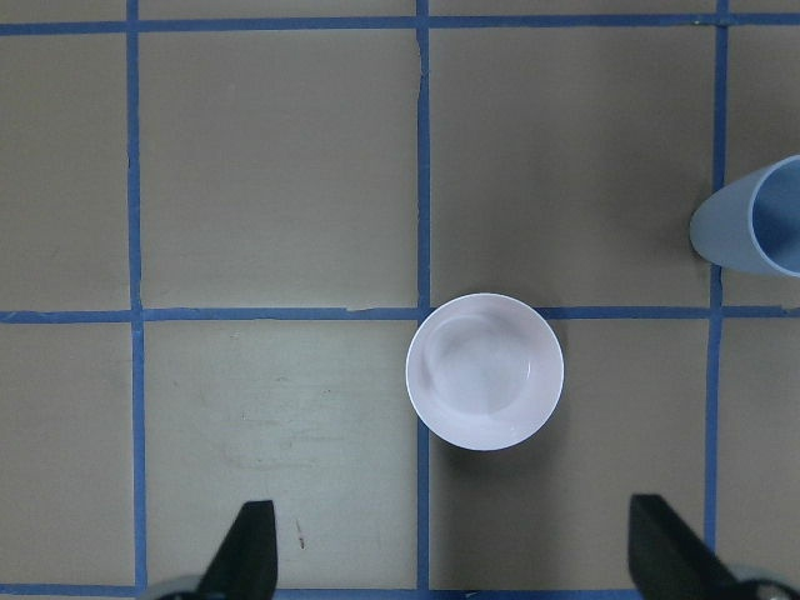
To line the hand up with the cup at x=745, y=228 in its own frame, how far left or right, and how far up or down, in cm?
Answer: 20.8 cm to the right, 8.1 cm up
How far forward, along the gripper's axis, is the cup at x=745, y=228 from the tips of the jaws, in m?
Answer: ~0.229 m
